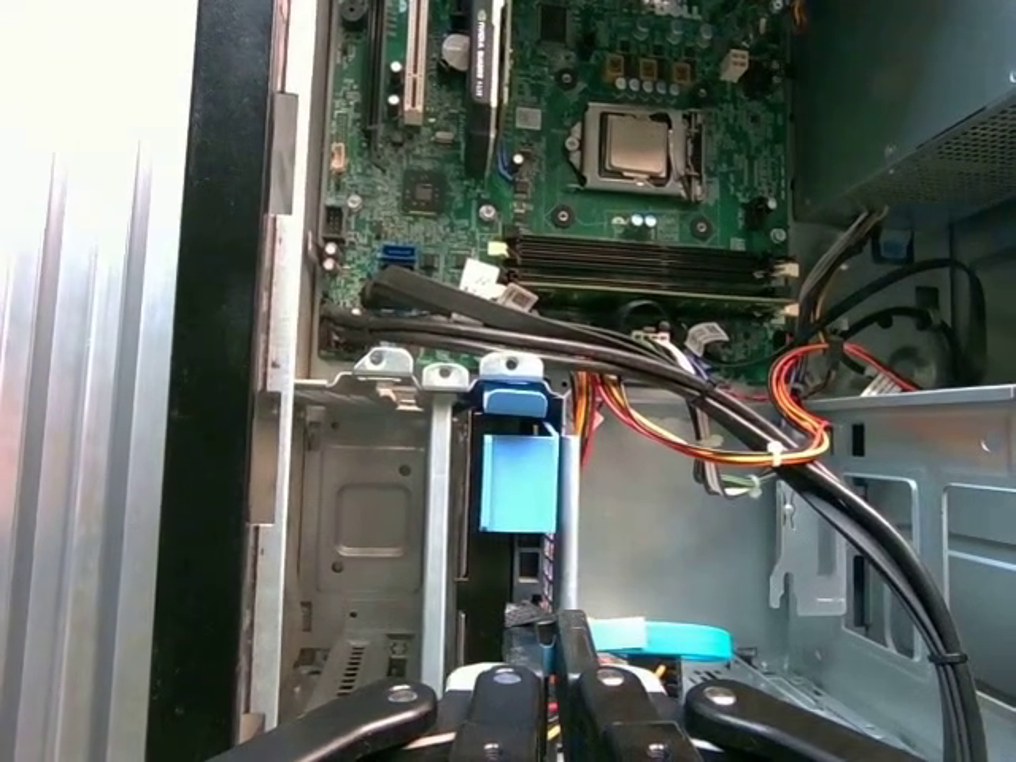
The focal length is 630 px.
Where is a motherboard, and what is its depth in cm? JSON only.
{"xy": [591, 146], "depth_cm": 32.3}
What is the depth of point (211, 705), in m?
0.139
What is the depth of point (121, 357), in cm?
30.7
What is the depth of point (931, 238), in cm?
35.8
